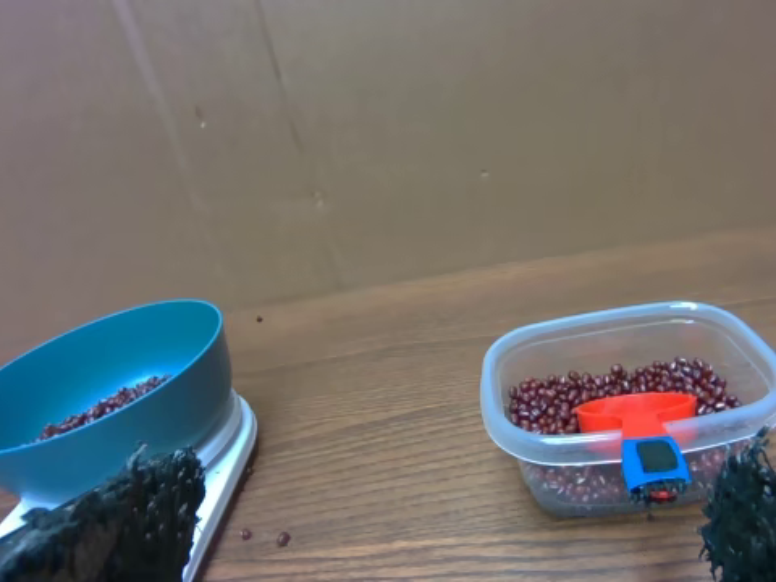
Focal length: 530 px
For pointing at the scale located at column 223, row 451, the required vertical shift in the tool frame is down.
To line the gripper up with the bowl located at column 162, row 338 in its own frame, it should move 0.249 meters to the left and 0.145 meters down.
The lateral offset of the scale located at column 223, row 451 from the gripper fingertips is 0.170 meters to the left.
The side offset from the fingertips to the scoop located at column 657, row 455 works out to 0.074 meters to the right.
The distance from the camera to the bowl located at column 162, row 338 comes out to 0.430 meters.
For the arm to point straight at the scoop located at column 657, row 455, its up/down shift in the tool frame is 0.070 meters down.
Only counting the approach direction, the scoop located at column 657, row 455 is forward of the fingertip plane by 0.084 meters.
